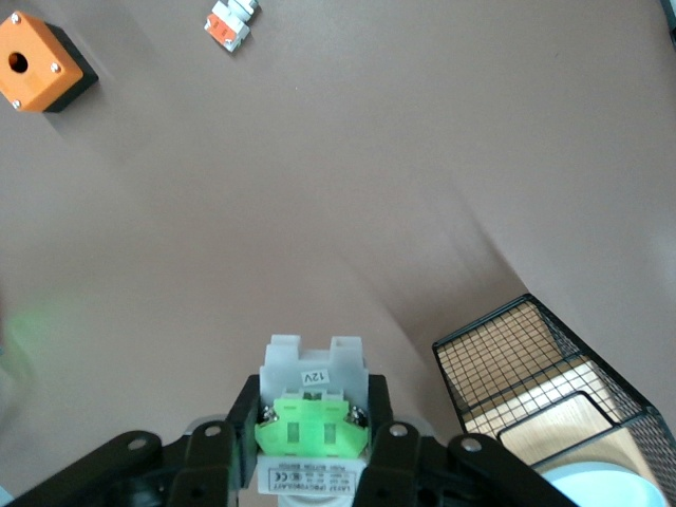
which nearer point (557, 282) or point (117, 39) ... point (117, 39)
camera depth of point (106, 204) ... 549 mm
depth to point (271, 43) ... 487 mm
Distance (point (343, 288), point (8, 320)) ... 502 mm
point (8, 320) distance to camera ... 604 mm
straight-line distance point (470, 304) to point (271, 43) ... 428 mm
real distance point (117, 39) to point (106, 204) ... 206 mm
